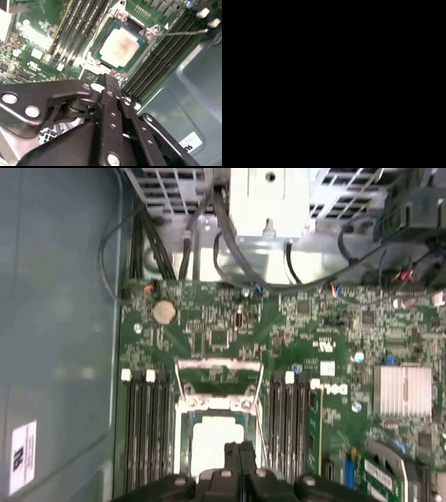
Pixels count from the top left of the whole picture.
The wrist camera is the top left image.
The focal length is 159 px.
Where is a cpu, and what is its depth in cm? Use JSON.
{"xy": [122, 45], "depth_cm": 21.1}
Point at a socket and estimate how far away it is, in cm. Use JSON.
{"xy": [149, 31], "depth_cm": 20.5}
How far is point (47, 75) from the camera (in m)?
0.245
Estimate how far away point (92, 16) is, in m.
0.198
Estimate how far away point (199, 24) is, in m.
0.200
